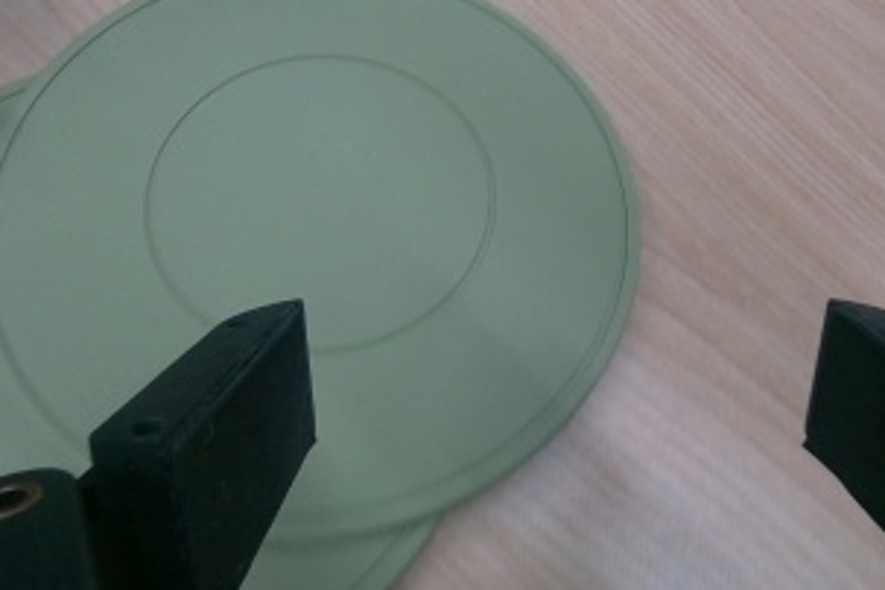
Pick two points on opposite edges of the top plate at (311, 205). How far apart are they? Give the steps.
Physical size ≈ 15.5 cm
Edges: (25, 112), (604, 361)
Size in pixels = √((604 - 25)² + (361 - 112)²) = 630 px
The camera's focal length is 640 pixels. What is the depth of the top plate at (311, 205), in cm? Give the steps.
Depth = focal length · physical size / size in pixels = 640 · 15.5 / 630 = 15.7 cm
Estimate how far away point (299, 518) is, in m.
0.135
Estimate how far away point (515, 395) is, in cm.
14.6
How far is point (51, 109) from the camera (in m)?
0.157
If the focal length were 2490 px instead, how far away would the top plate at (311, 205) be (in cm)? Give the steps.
Depth = focal length · physical size / size in pixels = 2490 · 15.5 / 630 = 61.3 cm
